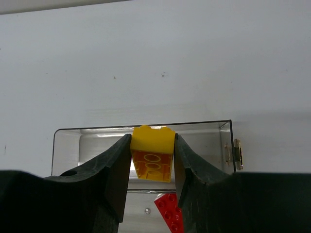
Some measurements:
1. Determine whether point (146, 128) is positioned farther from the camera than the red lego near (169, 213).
no
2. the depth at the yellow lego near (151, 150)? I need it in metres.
Its depth is about 0.132m.
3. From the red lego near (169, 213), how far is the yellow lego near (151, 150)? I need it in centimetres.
My estimate is 15.4cm.
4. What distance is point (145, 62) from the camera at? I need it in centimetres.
Its depth is about 31.6cm.
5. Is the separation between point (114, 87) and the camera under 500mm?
yes
